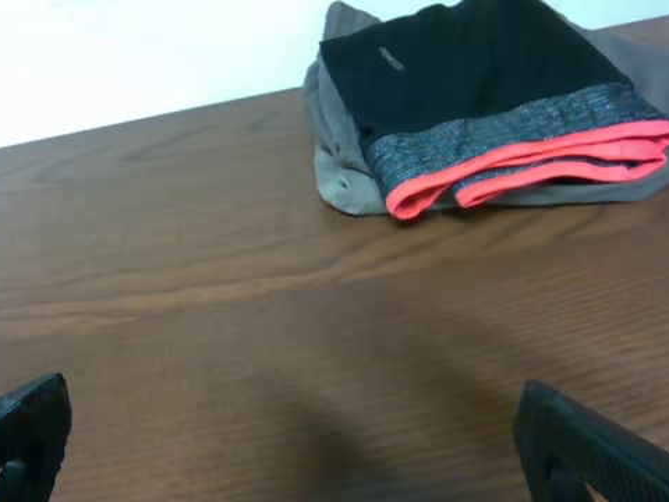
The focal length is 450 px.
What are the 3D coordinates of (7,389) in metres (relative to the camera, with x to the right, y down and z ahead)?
(-0.202, 0.086, 0.260)

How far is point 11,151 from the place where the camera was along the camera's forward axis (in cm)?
52.5

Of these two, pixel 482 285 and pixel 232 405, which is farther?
pixel 482 285

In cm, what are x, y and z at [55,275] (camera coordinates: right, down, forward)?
(-22.1, 1.9, 33.8)

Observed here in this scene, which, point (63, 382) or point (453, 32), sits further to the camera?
point (453, 32)

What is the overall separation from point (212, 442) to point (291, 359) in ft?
0.204

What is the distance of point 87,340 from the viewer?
11.20 inches

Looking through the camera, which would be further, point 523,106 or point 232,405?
point 523,106

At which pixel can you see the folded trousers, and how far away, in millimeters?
(478, 70), 354 millimeters

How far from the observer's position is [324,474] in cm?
21.0

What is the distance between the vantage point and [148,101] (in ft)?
1.783

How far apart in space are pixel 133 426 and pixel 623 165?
34.1 centimetres

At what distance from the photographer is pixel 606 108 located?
300 mm

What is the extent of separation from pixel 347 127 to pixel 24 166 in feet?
1.294

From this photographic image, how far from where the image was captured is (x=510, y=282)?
288 millimetres

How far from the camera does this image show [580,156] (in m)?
0.302

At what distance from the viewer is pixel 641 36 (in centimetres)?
55.5

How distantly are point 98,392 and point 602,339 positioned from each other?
28.2 cm
